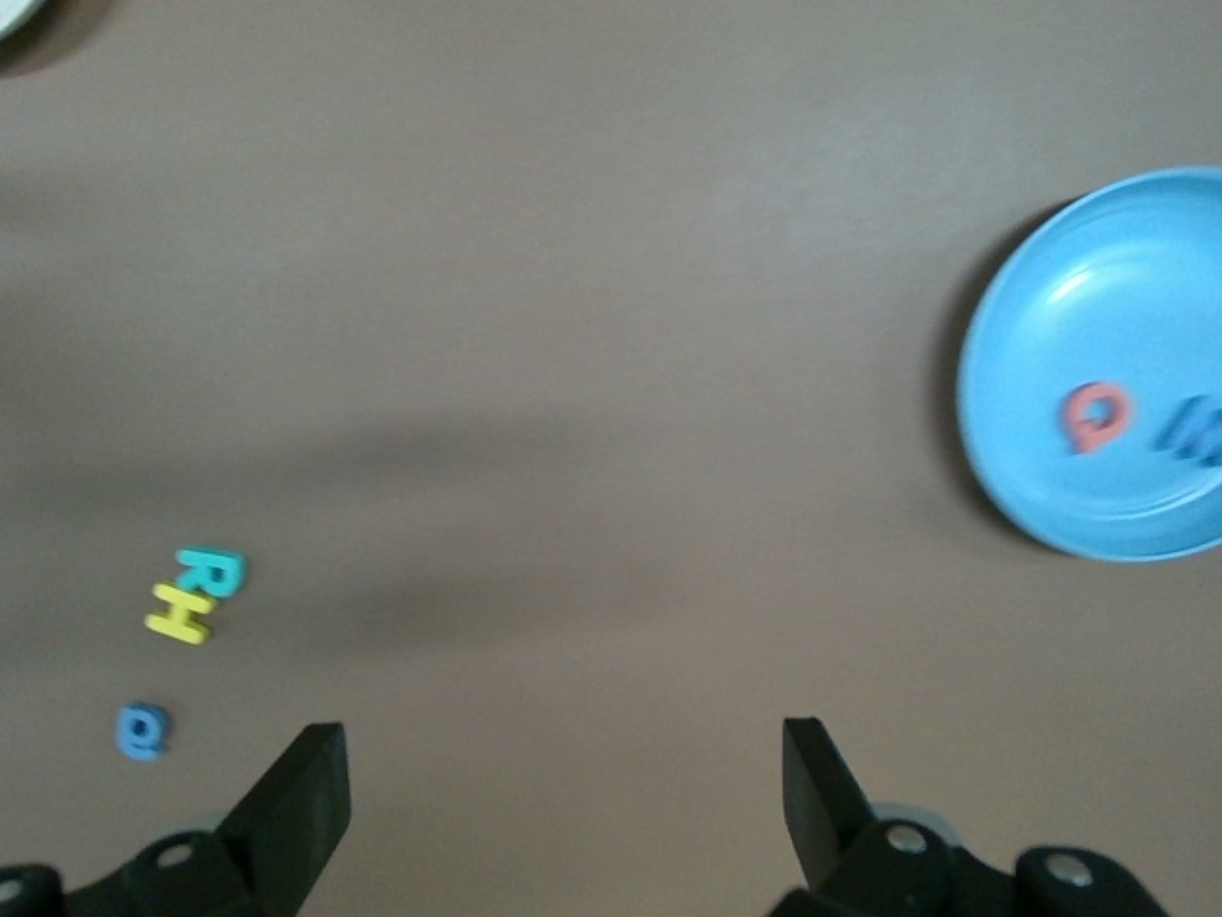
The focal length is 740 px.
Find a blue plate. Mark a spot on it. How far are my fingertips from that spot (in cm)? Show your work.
Where the fingertips would meet: at (566, 730), depth ≈ 16.4 cm
Blue plate: at (1093, 348), depth ≈ 38.9 cm
Forward = object depth − fingertip depth = 38.9 − 16.4 = 22.5 cm
Right of the fingertips ≈ 26.5 cm
Down from the fingertips ≈ -12.0 cm
Distance = √(forward² + right² + down²) = √(22.5² + 26.5² + (-12.0)²) = 36.8 cm
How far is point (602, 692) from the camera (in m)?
0.436
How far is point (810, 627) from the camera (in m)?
0.426
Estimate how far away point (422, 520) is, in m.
0.418
